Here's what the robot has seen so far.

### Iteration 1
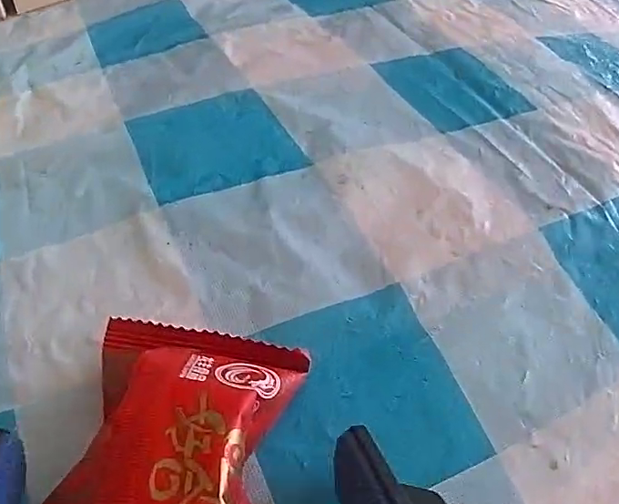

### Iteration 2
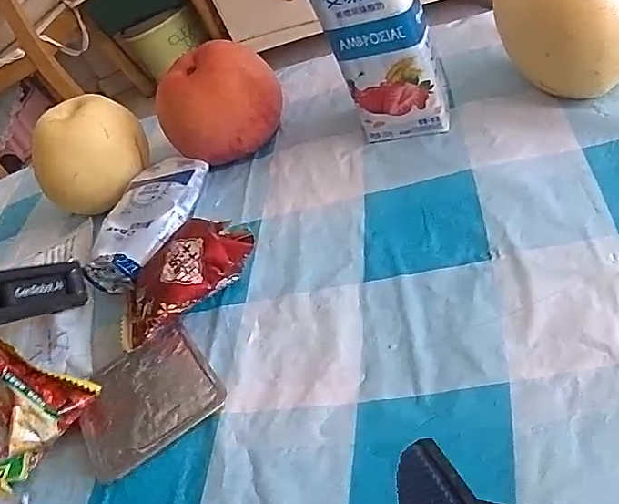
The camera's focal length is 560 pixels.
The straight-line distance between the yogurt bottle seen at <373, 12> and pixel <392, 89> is 1.7in.
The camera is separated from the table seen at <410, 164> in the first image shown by 7.8in.
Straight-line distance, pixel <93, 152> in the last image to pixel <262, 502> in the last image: 9.5in.
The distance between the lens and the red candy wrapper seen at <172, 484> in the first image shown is 3.6in.
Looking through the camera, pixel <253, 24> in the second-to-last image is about 10.7in away.
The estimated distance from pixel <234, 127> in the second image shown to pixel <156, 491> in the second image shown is 8.1in.
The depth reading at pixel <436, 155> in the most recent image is 10.9in.
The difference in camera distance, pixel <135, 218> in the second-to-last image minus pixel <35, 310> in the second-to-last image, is 1.0in.
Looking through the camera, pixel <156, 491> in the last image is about 7.8in away.
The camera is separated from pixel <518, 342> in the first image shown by 5.9in.
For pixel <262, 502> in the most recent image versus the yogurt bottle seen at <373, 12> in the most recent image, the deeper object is the yogurt bottle seen at <373, 12> in the most recent image.
